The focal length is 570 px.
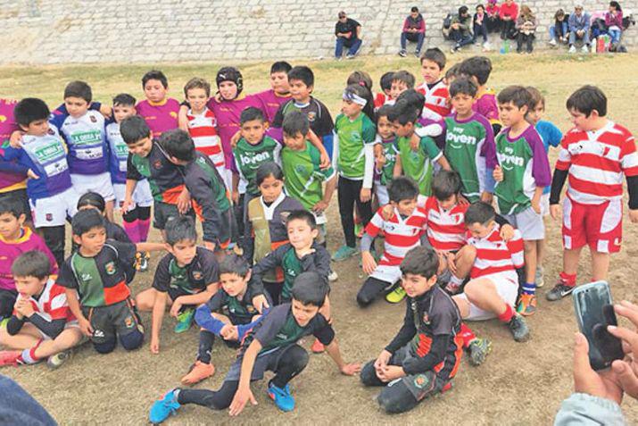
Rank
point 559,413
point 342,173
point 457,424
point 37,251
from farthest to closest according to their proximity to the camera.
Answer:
1. point 342,173
2. point 37,251
3. point 457,424
4. point 559,413

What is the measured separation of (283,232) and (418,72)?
12.9m

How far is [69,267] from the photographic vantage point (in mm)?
4652

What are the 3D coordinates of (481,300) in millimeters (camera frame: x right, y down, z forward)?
(1349, 726, 4703)

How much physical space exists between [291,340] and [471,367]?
1.44 meters

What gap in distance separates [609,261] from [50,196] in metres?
5.61

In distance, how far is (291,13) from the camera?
892 inches

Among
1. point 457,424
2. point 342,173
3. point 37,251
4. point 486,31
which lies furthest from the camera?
point 486,31

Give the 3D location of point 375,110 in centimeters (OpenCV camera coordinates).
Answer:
(61, -111, 615)

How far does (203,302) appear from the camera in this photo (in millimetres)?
4867

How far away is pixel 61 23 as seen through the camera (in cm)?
2500

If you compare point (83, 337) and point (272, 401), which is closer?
point (272, 401)

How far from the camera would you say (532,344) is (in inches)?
181

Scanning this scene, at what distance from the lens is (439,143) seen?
5.59 m

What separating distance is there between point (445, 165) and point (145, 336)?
10.6 feet

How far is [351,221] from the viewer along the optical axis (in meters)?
6.35

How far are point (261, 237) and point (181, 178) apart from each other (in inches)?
42.2

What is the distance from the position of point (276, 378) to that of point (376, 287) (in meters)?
1.58

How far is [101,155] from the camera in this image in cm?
618

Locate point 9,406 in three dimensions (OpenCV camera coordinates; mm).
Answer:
(-733, 458, 1340)

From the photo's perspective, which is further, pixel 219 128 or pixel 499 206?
pixel 219 128

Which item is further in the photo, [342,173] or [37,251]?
[342,173]

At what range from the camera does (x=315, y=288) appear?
3.74 metres
